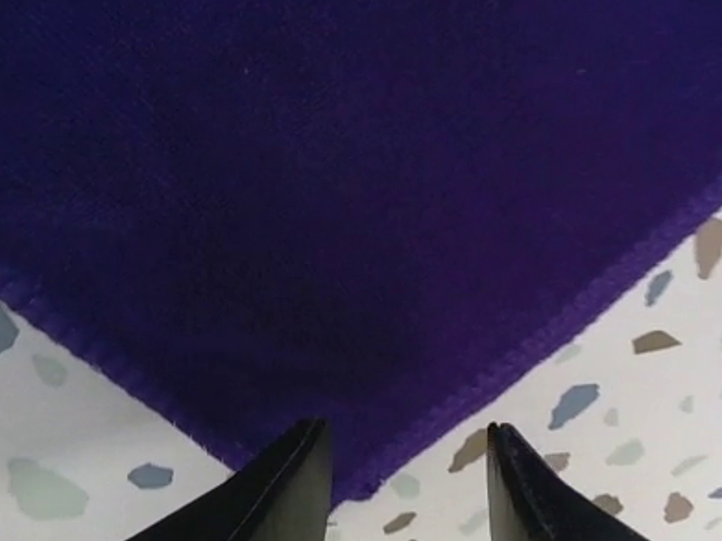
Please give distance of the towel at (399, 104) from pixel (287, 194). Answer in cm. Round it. 3 centimetres
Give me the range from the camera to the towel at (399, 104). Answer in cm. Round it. 14 centimetres
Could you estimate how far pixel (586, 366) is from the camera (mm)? 199 millimetres
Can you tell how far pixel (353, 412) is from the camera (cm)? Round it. 17 centimetres
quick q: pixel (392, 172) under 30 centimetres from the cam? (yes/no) Yes
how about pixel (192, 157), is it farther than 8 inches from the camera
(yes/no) No
